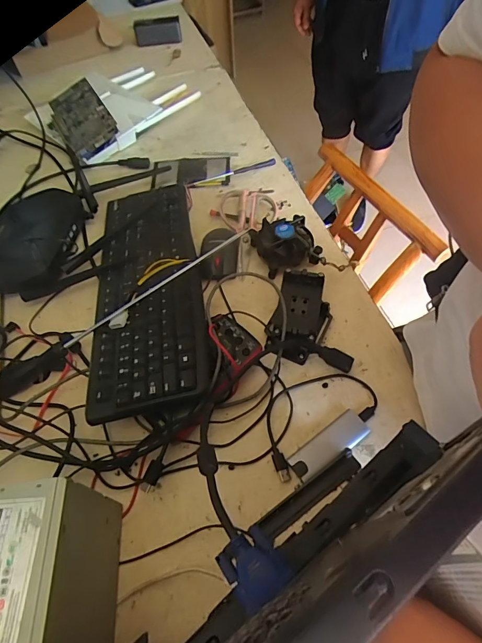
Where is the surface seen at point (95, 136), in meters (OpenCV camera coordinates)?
(-0.252, -0.322, 0.668)

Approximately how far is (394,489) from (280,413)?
0.236 meters

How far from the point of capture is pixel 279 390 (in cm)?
50.7

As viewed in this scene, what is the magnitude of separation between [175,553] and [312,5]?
52.90 inches

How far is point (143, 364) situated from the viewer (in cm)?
46.0

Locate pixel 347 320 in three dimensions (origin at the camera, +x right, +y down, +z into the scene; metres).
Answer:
(0.157, -0.002, 0.563)

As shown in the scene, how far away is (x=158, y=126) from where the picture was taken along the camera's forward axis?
757 millimetres

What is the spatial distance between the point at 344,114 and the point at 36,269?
4.214 ft

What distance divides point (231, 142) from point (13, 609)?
2.574ft

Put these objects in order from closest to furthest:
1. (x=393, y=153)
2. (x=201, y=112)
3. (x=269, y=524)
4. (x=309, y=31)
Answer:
1. (x=269, y=524)
2. (x=201, y=112)
3. (x=309, y=31)
4. (x=393, y=153)

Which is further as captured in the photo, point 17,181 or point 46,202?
point 17,181

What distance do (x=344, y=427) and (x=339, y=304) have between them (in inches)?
7.67

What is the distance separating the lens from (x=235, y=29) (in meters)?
1.687

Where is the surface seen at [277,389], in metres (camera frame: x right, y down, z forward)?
(0.049, 0.089, 0.507)

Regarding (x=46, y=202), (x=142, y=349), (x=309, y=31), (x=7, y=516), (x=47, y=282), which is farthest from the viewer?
(x=309, y=31)

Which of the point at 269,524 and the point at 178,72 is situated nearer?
the point at 269,524

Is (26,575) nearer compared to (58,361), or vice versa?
(26,575)

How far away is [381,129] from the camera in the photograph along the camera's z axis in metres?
1.346

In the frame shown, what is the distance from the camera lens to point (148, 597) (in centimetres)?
38.7

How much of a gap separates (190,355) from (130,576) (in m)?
0.237

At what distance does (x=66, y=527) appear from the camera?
310 mm

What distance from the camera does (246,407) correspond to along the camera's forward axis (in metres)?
0.492

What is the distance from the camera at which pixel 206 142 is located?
2.542ft
